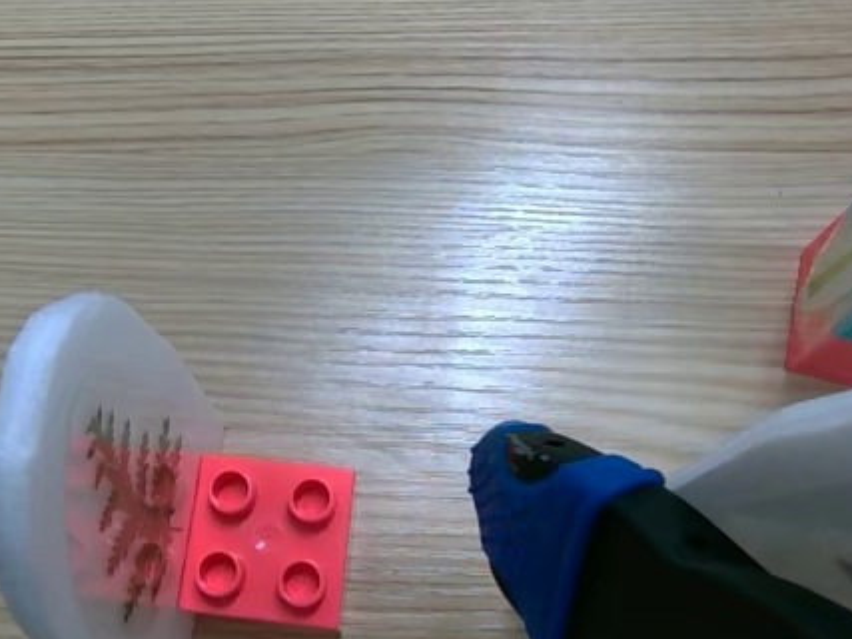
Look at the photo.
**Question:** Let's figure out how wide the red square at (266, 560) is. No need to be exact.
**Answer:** 3 cm

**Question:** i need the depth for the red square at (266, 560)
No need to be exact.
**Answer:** 16 cm

